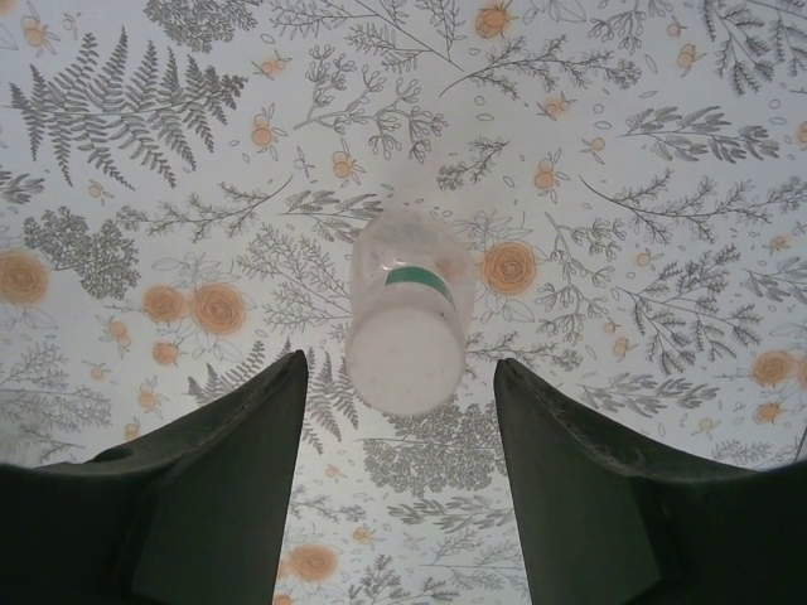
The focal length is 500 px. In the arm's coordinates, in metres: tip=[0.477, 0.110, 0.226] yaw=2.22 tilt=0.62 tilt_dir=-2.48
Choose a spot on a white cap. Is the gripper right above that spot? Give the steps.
White cap: at (404, 359)
Spot straight below the gripper: (400, 354)
Offset right in the image ~ 0.001 m
Offset up in the image ~ -0.002 m
Image right, in the arm's axes = (cos(yaw), sin(yaw)) = (cos(2.22), sin(2.22)) = (-0.605, 0.797)
Image up, in the arm's axes = (-sin(yaw), cos(yaw)) = (-0.797, -0.605)
Move = offset right * image right + offset up * image up = 0.001 * (-0.605, 0.797) + (-0.002) * (-0.797, -0.605) = (0.001, 0.002) m
New position = tip + move = (0.477, 0.110) + (0.001, 0.002) = (0.478, 0.112) m
Distance to move = sqrt(0.001**2 + 0.002**2) = 0.002 m
Lined up (within 0.02 m)? 0.002 < 0.02, so yes
